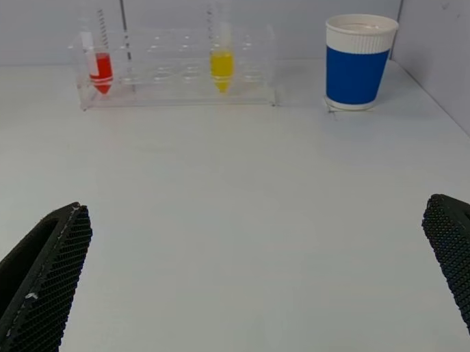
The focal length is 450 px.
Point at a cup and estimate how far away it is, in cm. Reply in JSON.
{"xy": [360, 33], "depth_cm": 46.0}
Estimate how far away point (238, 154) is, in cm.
44.7
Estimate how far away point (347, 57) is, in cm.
47.9
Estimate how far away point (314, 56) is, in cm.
67.7
